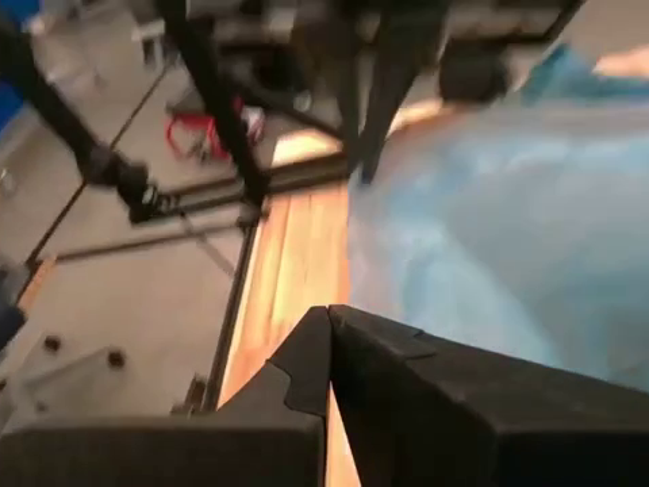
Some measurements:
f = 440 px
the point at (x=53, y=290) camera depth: 82.3 in.
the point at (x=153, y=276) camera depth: 76.5 in.
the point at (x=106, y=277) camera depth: 80.3 in.
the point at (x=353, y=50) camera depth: 8.3 in.
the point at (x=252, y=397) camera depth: 2.5 in.
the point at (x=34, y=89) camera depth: 24.9 in.
